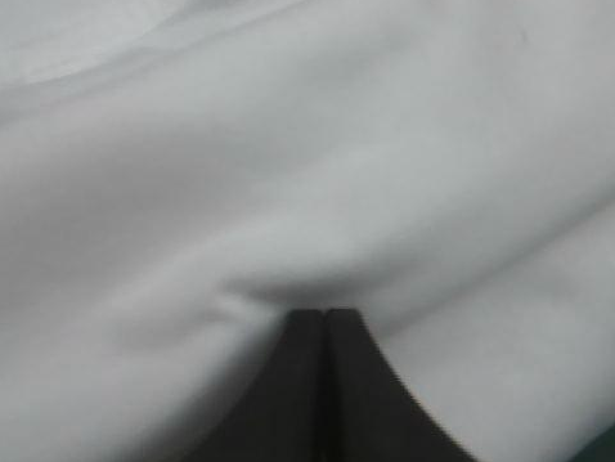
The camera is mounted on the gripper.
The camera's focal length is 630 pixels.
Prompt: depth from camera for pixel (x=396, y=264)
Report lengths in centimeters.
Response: 13.6 cm

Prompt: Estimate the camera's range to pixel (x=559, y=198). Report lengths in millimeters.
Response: 149 mm

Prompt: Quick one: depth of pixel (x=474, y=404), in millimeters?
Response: 140 mm

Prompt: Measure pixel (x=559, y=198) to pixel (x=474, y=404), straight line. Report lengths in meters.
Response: 0.051 m

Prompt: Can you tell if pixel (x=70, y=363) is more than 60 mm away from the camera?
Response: yes

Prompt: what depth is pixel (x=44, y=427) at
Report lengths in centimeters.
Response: 11.4 cm

